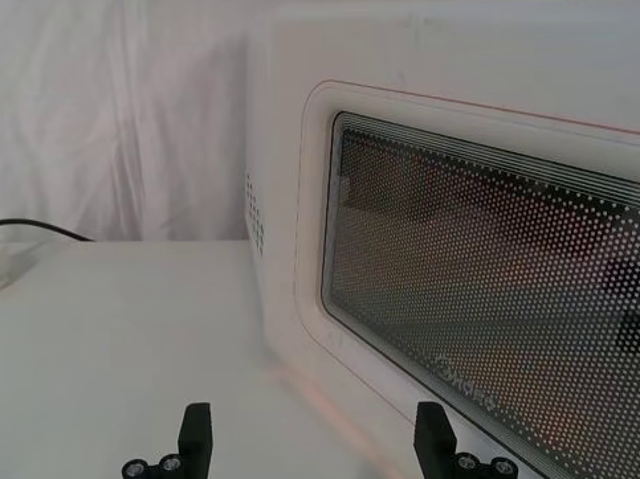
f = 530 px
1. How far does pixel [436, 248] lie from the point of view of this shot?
24.0 centimetres.
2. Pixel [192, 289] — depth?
49.6 centimetres.
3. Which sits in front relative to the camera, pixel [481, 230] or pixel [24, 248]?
Pixel [481, 230].
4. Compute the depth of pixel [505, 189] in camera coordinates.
20.6 centimetres.
